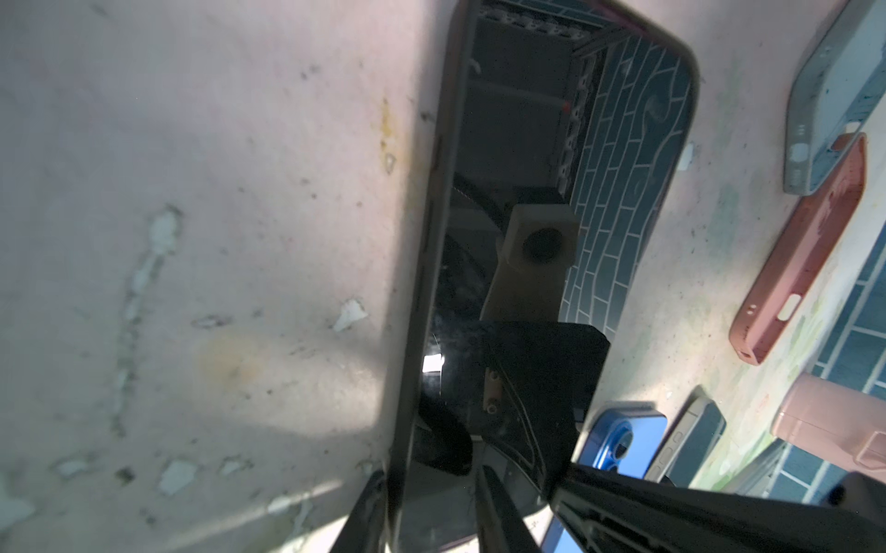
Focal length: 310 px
Find the gripper-frame vertical offset from the pointing axis to the phone seen at (x=527, y=143).
(A) down 9 centimeters
(B) up 9 centimeters
(B)

I need to line up with the phone seen at (x=527, y=143). How far sideways?
(A) right 3 centimeters
(B) left 3 centimeters
(A)

Question for the scene: gripper goes 6.8 centimeters ahead in its facing direction — is the phone seen at (x=527, y=143) still beyond it?
(A) Yes
(B) No
(B)

